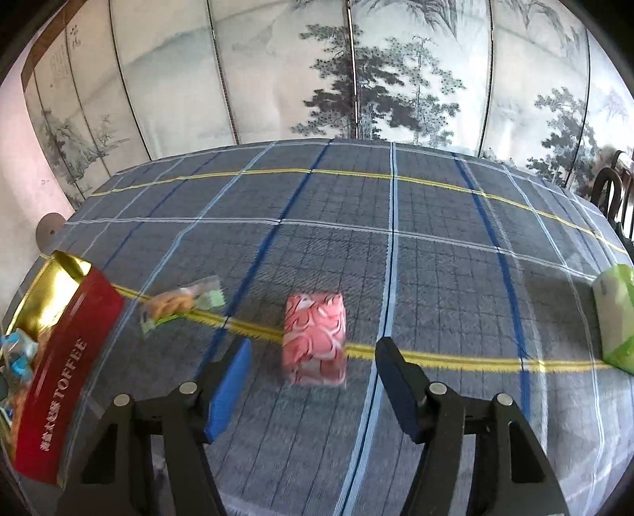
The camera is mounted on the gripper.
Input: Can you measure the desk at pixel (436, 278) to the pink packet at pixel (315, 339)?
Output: 0.106 m
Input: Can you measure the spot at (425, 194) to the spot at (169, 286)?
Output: 0.272 m
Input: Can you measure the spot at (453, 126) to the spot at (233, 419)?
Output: 0.968 m
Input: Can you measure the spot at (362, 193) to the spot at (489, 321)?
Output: 0.177 m
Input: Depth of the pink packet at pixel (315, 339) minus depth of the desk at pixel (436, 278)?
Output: -0.046 m
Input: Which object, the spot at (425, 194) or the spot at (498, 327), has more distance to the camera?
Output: the spot at (425, 194)
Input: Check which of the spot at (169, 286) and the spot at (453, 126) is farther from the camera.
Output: the spot at (453, 126)
